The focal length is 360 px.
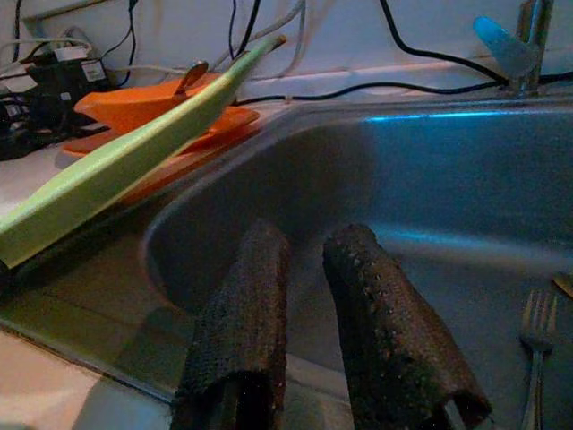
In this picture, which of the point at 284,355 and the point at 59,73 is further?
the point at 59,73

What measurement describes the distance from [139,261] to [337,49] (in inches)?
16.28

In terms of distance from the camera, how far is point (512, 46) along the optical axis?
0.339m

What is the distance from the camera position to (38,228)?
0.117 m

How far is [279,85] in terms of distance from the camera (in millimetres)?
544

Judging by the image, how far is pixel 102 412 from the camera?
0.391ft

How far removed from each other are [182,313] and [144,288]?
3.2 centimetres

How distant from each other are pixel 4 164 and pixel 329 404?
55.0 cm

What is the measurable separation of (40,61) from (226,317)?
0.766 metres

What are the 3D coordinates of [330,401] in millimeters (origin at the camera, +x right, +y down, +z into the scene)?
(12, 53, 99)

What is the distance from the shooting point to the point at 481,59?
1.351 ft

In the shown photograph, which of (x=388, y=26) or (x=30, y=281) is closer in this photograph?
(x=30, y=281)

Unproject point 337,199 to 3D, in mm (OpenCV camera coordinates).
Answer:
(63, -15, 437)

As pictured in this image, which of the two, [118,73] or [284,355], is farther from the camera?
[118,73]

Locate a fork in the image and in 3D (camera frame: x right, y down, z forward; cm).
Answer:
(534,313), at (23.7, 9.8, 33.9)

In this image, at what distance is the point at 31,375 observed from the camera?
0.138 m

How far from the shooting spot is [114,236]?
224 millimetres

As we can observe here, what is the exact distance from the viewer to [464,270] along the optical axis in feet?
1.313
